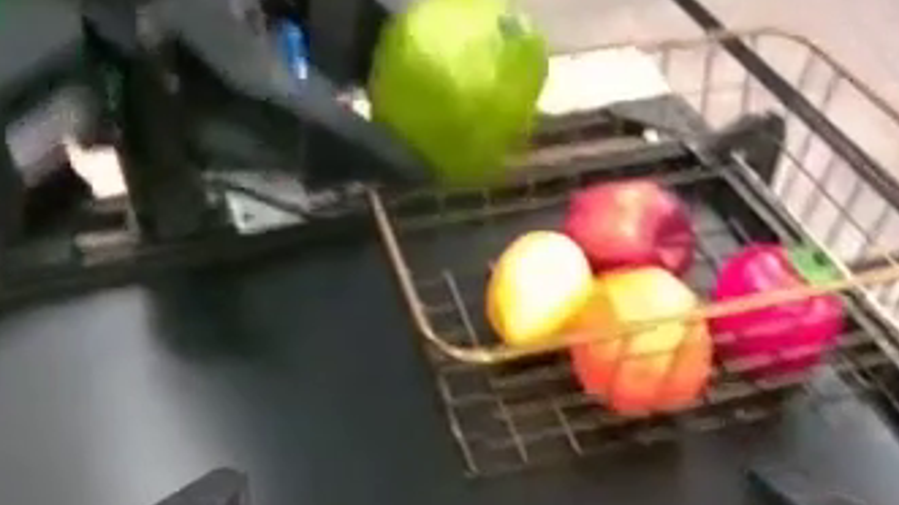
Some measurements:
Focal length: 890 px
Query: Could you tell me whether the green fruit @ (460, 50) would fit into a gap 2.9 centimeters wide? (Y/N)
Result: N
